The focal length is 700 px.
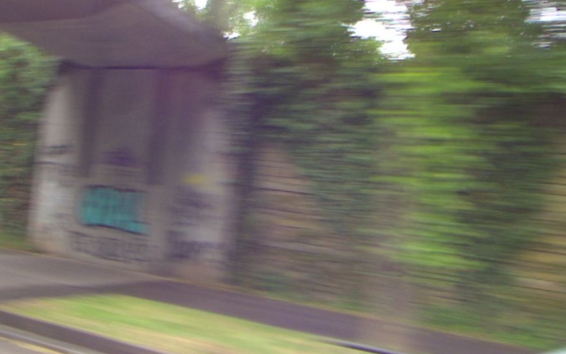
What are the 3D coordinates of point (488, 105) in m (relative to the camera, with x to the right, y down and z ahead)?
(3.41, -1.14, 12.18)

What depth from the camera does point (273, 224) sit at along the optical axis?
14.0 m

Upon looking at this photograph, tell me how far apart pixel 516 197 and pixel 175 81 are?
279 inches

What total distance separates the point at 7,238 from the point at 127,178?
4180 mm

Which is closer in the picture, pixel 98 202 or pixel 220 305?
pixel 220 305

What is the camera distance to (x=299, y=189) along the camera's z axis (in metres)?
14.0

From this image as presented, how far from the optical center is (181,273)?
14482 mm

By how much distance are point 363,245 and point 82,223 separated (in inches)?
259

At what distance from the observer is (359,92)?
1377 centimetres

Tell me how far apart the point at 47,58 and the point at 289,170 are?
25.1ft

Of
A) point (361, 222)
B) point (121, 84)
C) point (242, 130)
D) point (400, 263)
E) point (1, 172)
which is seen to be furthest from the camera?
point (1, 172)

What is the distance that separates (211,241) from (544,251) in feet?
20.6

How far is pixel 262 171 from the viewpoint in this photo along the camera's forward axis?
1439 cm

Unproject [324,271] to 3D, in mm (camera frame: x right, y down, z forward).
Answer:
(771, 1751, 13327)

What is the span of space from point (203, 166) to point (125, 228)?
2.21 m

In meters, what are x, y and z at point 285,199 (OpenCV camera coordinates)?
(0.03, 0.43, 13.94)

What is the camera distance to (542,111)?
12.2 metres

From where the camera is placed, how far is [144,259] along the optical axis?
14.6 meters

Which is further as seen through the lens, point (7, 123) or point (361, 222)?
point (7, 123)

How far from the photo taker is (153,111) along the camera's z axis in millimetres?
14915

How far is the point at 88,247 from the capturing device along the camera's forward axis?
15372mm

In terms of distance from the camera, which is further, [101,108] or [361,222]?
[101,108]

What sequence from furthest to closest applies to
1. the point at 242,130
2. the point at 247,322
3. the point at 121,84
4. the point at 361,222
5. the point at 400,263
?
1. the point at 121,84
2. the point at 242,130
3. the point at 361,222
4. the point at 247,322
5. the point at 400,263
